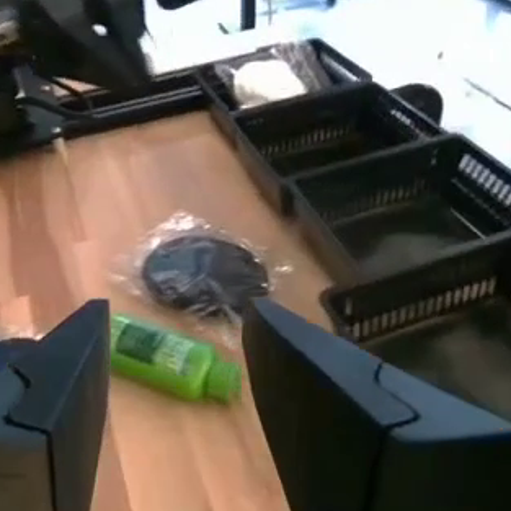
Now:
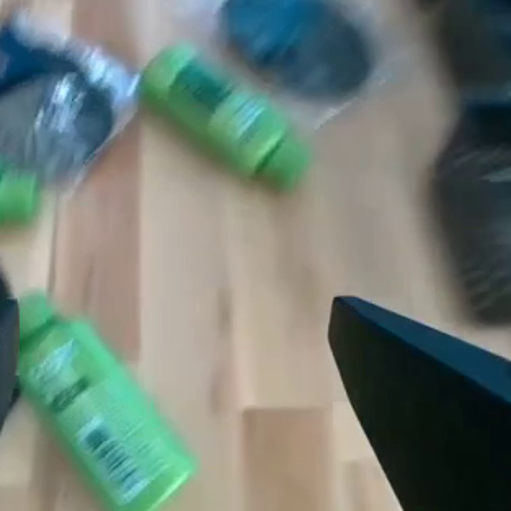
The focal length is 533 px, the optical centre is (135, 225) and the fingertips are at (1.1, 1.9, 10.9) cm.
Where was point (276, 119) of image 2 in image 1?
[203, 347]
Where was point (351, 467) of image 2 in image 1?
out of view
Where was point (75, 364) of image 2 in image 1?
out of view
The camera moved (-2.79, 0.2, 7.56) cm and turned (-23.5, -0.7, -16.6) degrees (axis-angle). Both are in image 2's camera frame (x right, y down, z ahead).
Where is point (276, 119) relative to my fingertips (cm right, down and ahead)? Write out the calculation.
Match in image 1: (203, 347)
Lens distortion: small
With the camera's turn undone = (203, 347) rotated by (23.5, 0.7, 16.6) degrees = (203, 144)
Shift in x = 203 - 276 = -73 px
Pixels from centre = 203 - 135 = 68 px
Depth = (focal length * move right - pixels from centre * move ahead) / shift = (533 * (-2.79) - 68 * 7.56) / (-73) = (-1487.07 - 514.08) / (-73) = -2001.15 / (-73) = 27.4 cm
Right of the camera = (x - centre x) * depth / focal length = (276 - 135) * 27.4 / 533 = 7.2 cm
Down from the camera = (y - centre y) * depth / focal length = (119 - 225) * 27.4 / 533 = -5.4 cm
From the fingertips = (right, down, depth) - fingertips = (7.2, -5.4, 27.4) - (1.1, 1.9, 10.9) = (6.1, -7.3, 16.5) cm
Between the fingers? no
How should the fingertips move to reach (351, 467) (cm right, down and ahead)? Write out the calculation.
Match in image 1: out of view, so can't triangulate
Estimated depth ≈ 22.4 cm
Right of the camera ≈ 9.2 cm
Down from the camera ≈ 10.3 cm
From the fingertips = (right, down, depth) - fingertips = (9.2, 10.3, 22.4) - (1.1, 1.9, 10.9) = (8.1, 8.4, 11.5) cm
Between the fingers? no
